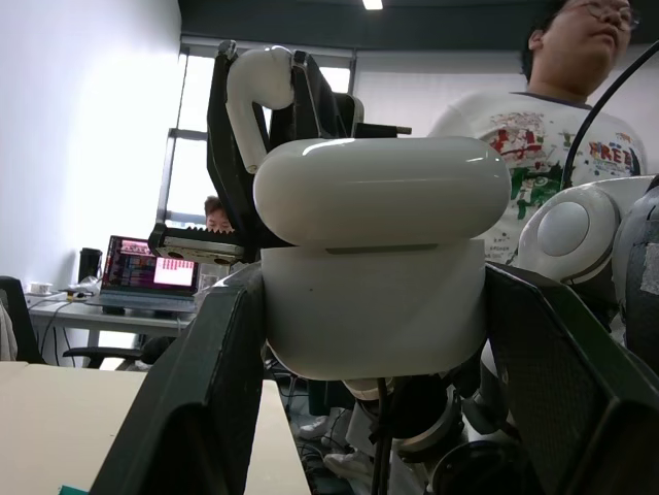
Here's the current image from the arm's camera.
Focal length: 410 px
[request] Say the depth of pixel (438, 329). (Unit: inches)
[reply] 3.5 inches
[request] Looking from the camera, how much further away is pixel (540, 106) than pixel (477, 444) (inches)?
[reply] 20.7 inches
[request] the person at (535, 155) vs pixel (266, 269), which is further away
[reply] the person at (535, 155)
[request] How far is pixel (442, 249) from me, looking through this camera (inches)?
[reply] 3.6 inches
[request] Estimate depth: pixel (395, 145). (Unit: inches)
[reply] 3.2 inches
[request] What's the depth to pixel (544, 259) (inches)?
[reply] 10.2 inches
